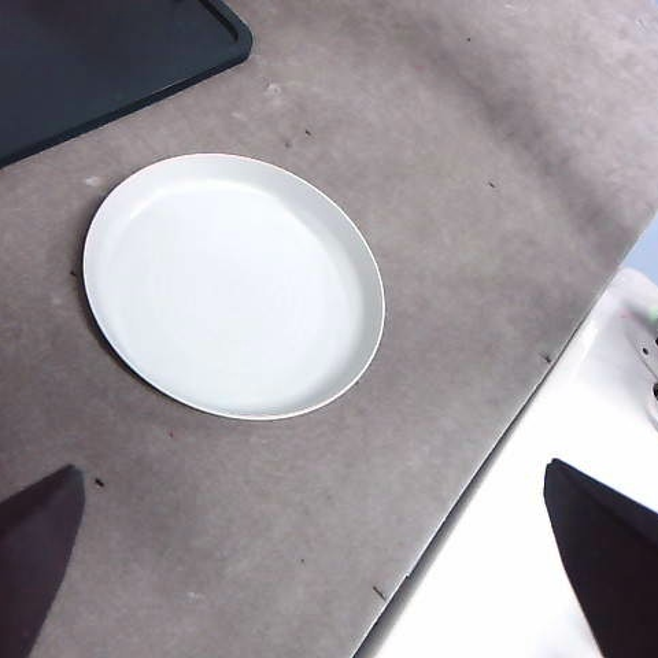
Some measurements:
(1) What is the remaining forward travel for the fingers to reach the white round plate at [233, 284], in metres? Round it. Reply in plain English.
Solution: Measured along the approach axis, the fingertips are short of the white round plate at [233, 284] by 0.27 metres.
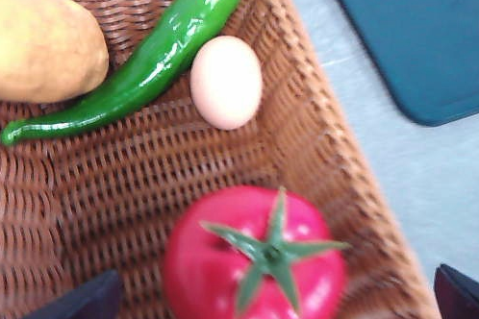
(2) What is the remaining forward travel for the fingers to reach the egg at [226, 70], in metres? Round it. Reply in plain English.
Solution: Measured along the approach axis, the fingertips are short of the egg at [226, 70] by 0.15 metres.
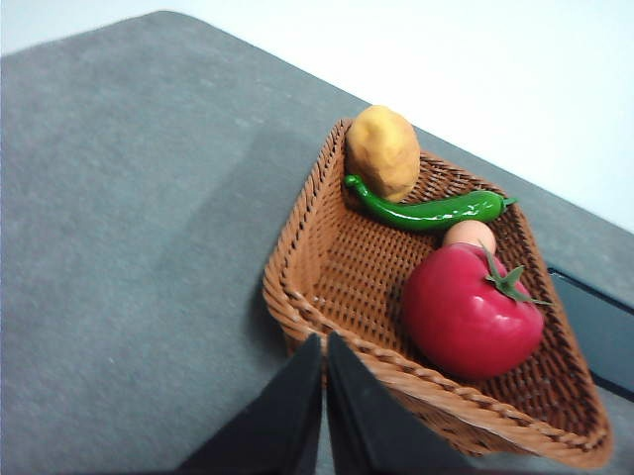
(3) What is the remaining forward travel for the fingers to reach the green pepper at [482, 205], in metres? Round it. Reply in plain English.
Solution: Measured along the approach axis, the fingertips are short of the green pepper at [482, 205] by 0.29 metres.
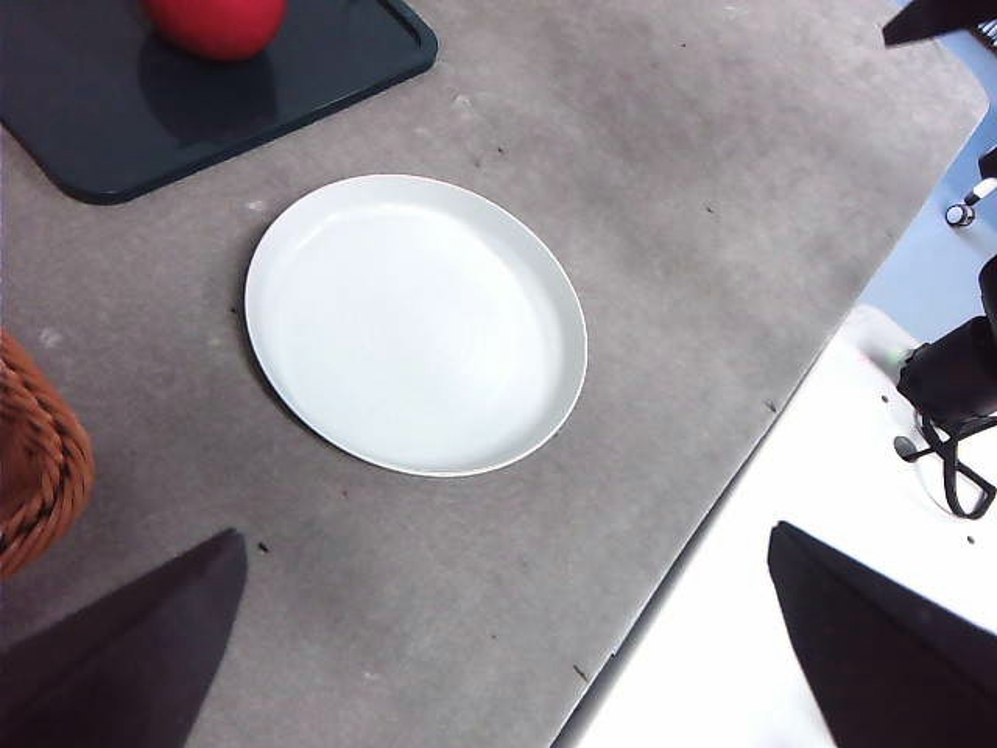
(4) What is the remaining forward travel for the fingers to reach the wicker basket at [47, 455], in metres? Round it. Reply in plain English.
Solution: Measured along the approach axis, the fingertips are short of the wicker basket at [47, 455] by 0.11 metres.
